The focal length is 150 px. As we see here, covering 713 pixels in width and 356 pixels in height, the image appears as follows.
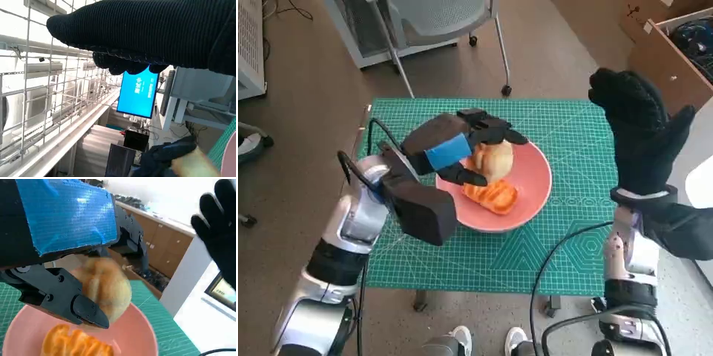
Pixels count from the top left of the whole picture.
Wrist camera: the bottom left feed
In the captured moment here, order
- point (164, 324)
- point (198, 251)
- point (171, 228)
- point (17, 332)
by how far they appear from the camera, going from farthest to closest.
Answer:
point (171, 228) > point (198, 251) > point (164, 324) > point (17, 332)

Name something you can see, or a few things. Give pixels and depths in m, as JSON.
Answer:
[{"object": "bowl", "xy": [136, 334], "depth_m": 0.264}, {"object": "round bread", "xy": [105, 286], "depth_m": 0.126}]

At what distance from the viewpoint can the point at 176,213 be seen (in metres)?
1.857

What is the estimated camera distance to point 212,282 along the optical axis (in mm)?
935

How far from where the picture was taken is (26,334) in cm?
19.1

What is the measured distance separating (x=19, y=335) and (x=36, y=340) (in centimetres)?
3.3

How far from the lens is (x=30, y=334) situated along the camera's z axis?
0.198 m

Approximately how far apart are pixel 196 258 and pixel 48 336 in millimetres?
887

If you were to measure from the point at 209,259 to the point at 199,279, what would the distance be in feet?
0.418

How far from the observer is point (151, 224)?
1.775 metres

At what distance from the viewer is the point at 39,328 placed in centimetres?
21.6

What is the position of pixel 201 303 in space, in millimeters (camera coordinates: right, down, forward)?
(588, 249, 1008)

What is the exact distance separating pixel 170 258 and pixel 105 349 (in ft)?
5.167

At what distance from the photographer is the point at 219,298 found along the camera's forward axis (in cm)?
90.9

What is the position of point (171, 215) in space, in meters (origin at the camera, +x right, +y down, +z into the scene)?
(0.713, -0.709, 1.907)

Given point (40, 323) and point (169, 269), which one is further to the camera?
point (169, 269)

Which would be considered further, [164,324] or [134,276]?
[134,276]

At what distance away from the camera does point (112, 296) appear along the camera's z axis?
12.7 cm
